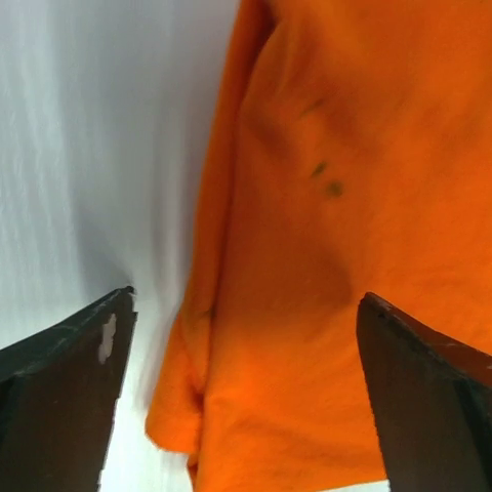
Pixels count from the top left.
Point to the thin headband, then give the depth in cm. No thin headband in view, so I can't say.
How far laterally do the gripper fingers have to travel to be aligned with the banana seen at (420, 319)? I don't see a banana.
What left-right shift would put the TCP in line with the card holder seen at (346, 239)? This photo doesn't show any card holder.
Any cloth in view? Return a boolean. True
